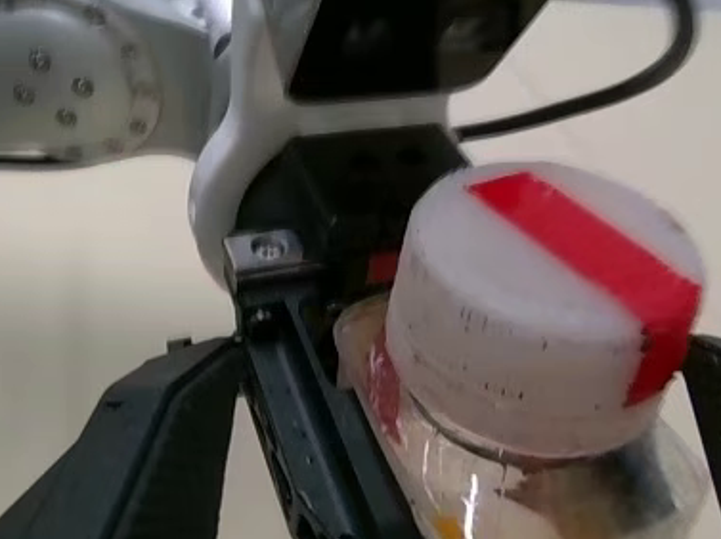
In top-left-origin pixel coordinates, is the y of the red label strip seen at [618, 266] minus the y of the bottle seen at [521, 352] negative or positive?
negative

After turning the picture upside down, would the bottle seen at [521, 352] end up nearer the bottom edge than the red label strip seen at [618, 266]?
no

